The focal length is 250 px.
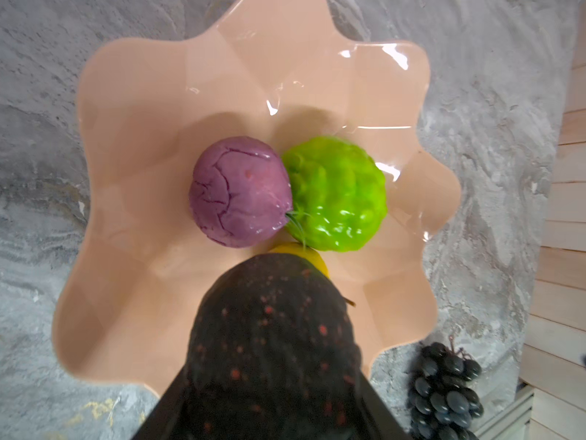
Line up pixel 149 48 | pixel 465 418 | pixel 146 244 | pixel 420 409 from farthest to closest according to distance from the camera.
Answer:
1. pixel 420 409
2. pixel 465 418
3. pixel 146 244
4. pixel 149 48

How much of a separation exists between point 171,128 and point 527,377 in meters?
0.814

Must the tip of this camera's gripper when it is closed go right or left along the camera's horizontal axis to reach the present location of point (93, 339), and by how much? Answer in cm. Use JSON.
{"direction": "left", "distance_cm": 7.0}

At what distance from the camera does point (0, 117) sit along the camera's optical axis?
11.1cm

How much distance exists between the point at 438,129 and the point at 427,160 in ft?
0.416

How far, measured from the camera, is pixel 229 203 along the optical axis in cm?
12.0

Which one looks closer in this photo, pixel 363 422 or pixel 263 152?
pixel 363 422

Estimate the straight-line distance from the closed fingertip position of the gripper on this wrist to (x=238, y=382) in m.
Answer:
0.040

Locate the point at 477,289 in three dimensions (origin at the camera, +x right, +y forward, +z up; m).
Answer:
(0.267, 0.393, -0.096)

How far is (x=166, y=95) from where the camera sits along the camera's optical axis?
10.9 centimetres

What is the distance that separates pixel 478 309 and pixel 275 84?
0.431 m

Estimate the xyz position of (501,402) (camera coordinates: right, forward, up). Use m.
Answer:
(0.383, 0.496, -0.316)

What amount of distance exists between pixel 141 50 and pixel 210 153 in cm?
4.7

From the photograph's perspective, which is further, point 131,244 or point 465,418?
point 465,418

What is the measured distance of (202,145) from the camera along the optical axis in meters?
0.144

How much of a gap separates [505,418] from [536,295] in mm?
236

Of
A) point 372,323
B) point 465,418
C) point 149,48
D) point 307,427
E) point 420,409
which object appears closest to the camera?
point 307,427

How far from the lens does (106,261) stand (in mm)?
100

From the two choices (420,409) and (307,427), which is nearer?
(307,427)

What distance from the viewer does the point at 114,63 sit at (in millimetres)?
83

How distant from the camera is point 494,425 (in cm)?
49.1

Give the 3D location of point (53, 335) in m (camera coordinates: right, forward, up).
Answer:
(-0.087, 0.079, -0.039)

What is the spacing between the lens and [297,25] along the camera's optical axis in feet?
0.444

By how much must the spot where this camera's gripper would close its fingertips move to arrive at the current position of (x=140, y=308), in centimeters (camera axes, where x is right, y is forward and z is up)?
(-6.6, 2.4, 1.2)

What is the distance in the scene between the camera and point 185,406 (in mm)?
63

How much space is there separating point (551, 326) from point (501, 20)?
54.9 cm

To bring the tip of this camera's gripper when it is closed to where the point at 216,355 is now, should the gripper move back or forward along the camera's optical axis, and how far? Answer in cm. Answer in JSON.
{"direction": "back", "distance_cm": 3.2}
